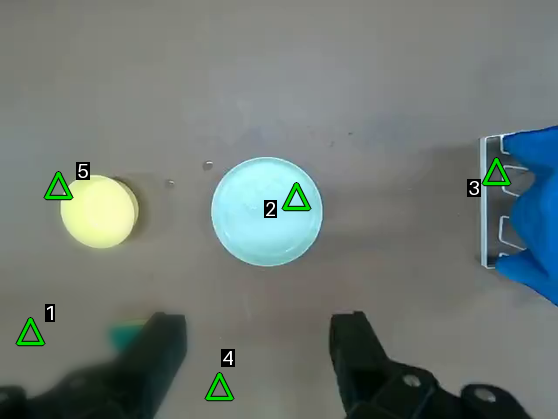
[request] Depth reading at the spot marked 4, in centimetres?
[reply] Depth: 64.2cm.
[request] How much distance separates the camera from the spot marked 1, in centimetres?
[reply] Maybe 62.4cm.
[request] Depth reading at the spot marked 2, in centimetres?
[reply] The depth is 56.9cm.
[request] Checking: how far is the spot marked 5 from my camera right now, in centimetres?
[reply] About 57.3cm from the camera.
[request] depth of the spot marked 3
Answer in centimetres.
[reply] Close to 55.7cm.
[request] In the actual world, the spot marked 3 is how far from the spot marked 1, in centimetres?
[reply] About 87.7cm, straight-line.
